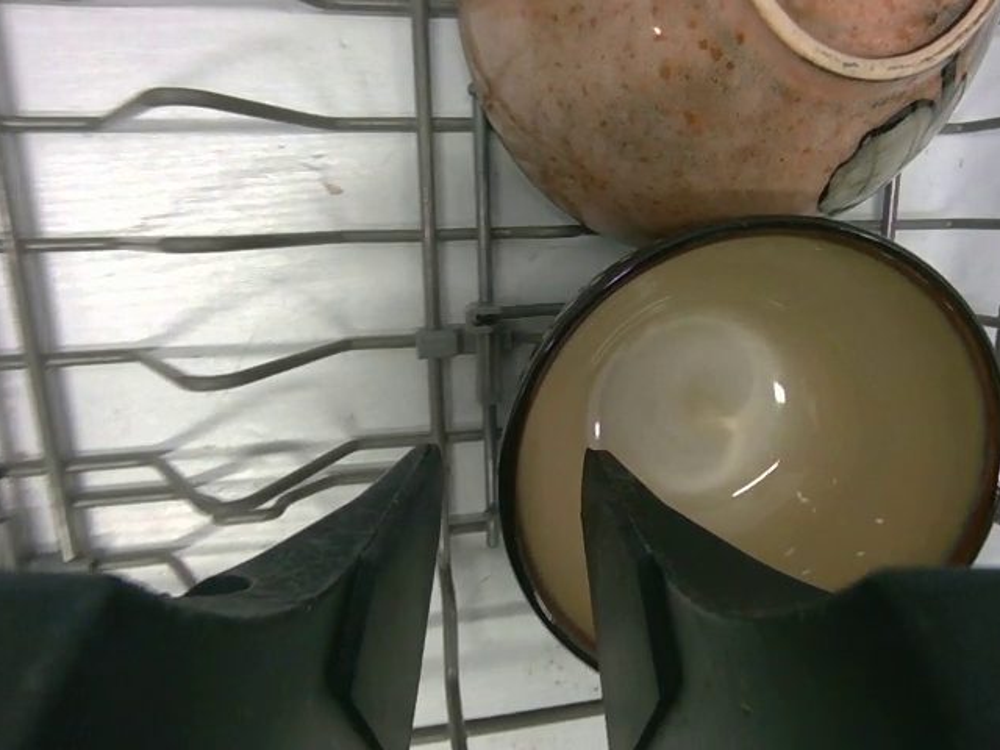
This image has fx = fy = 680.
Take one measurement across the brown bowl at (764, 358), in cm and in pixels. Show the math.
True size ~ 10.7 cm
Edges: (498, 486), (992, 354)
Apparent size = sqrt((992 - 498)**2 + (486 - 354)**2) = 511 px
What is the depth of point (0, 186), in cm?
16.4
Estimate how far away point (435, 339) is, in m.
0.189
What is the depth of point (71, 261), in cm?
17.2
